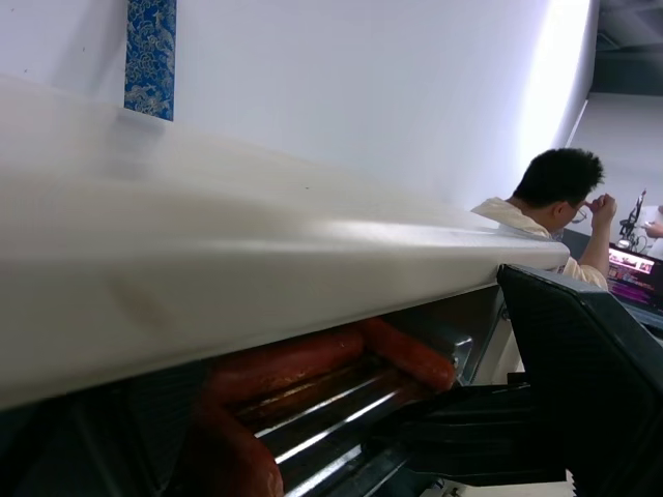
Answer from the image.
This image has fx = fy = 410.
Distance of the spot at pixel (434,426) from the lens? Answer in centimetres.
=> The z-distance from the camera to the spot at pixel (434,426) is 14.3 cm.
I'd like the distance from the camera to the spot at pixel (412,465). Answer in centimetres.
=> Looking through the camera, the spot at pixel (412,465) is about 13.9 cm away.
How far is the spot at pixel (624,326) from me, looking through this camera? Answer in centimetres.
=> The spot at pixel (624,326) sits 7.5 cm from the camera.
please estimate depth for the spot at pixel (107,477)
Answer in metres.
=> The distance from the camera to the spot at pixel (107,477) is 0.058 m.
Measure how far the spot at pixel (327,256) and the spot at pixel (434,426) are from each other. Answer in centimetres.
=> The distance of the spot at pixel (327,256) from the spot at pixel (434,426) is about 10.6 cm.
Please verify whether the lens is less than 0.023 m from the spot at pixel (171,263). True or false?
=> false
